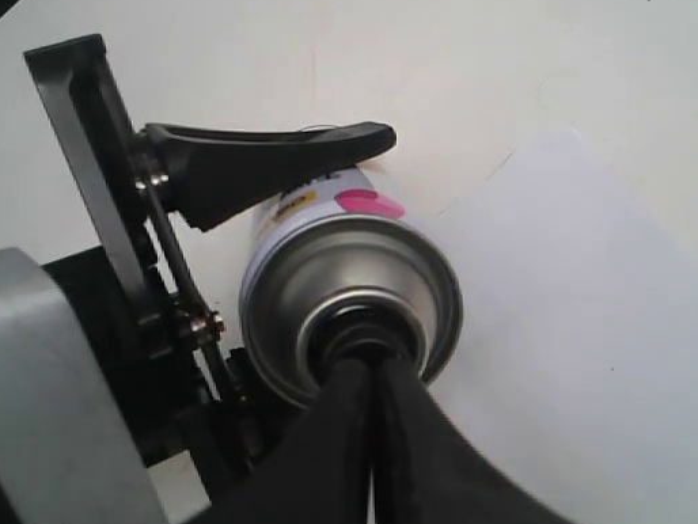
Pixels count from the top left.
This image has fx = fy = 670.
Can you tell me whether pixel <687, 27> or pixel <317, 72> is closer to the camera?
Pixel <687, 27>.

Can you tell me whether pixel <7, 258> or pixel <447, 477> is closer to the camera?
Pixel <447, 477>.

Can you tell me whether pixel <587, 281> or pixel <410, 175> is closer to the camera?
Pixel <587, 281>.

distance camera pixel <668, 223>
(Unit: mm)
About 297 millimeters.

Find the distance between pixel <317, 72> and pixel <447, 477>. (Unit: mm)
About 413 millimeters.

